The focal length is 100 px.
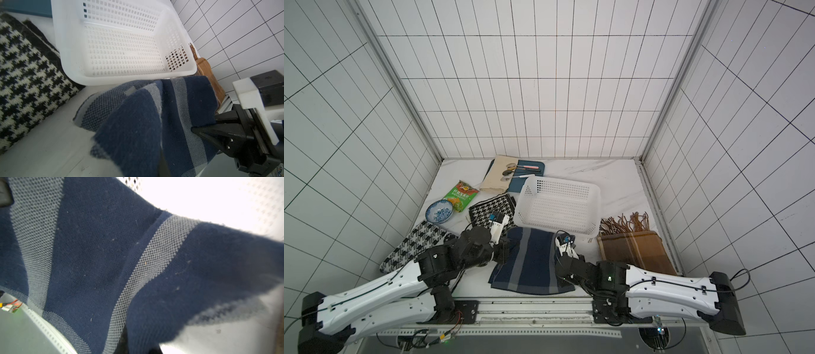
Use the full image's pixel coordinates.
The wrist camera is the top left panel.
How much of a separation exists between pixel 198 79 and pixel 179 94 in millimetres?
48

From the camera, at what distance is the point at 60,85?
0.194m

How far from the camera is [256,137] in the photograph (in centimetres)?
15.5

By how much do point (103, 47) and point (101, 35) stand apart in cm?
4.1

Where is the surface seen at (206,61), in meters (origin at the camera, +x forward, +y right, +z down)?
(0.532, 0.332, -0.133)

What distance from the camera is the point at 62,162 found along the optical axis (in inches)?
7.51

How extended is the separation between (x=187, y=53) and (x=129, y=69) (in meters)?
0.207

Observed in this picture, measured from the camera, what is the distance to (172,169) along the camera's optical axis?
17.0cm

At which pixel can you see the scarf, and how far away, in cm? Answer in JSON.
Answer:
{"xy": [176, 107], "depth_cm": 18.2}

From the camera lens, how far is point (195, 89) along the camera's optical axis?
0.190 metres

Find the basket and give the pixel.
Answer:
[122,79]

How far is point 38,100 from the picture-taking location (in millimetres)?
174

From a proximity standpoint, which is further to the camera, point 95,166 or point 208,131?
point 95,166

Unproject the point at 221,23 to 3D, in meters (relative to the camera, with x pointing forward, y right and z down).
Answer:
(0.534, 0.420, -0.324)

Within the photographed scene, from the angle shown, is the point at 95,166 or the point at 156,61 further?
the point at 156,61

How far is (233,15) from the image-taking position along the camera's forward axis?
19.27 inches

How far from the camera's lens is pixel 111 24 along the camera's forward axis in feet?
1.121

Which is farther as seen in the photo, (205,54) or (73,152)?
(205,54)

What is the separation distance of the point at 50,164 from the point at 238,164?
33.1cm
